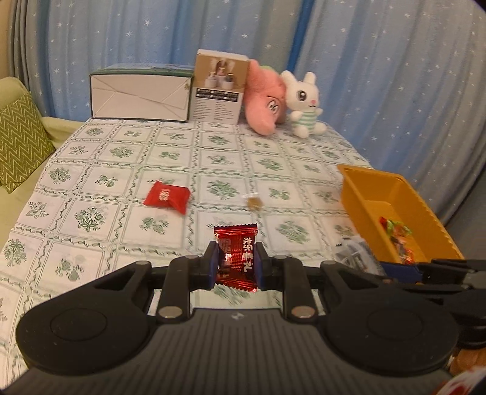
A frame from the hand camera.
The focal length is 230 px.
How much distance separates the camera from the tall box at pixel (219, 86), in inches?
20.8 inches or so.
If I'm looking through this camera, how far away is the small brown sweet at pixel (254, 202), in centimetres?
It's about 35.6 centimetres away.
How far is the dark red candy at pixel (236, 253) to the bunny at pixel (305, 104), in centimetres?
Approximately 52.5 centimetres.
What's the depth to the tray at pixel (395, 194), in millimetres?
Close to 435 millimetres.
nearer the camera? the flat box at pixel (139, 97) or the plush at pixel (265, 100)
The flat box is nearer.
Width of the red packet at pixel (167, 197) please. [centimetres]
It's about 3.4 centimetres across.
